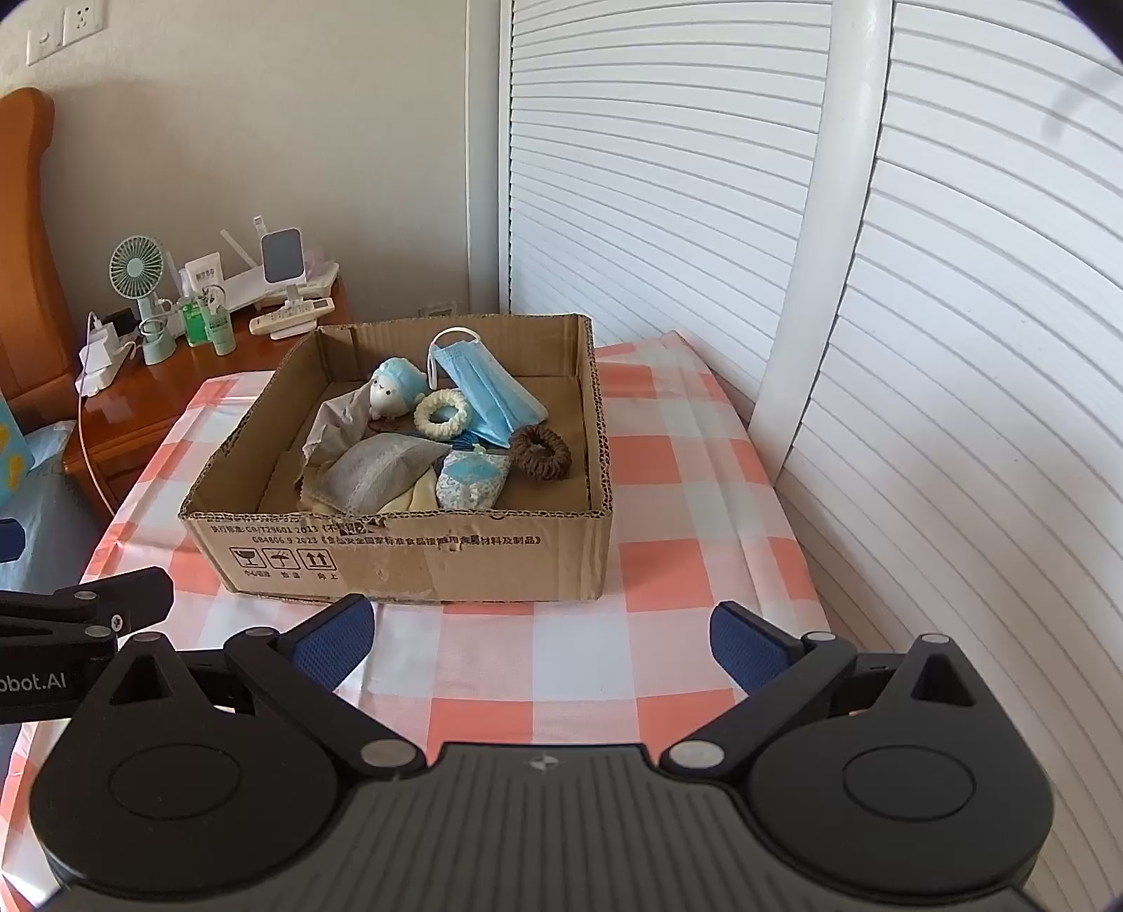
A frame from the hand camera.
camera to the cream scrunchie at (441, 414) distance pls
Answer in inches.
16.2 in.
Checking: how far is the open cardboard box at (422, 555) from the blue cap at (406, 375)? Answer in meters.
0.186 m.
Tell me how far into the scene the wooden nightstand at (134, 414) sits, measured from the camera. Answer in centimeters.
56.3 cm.
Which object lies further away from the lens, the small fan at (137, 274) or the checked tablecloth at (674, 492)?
The small fan.
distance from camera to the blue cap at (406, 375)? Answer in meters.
0.405 m.
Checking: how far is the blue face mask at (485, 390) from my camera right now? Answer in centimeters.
37.5 cm.
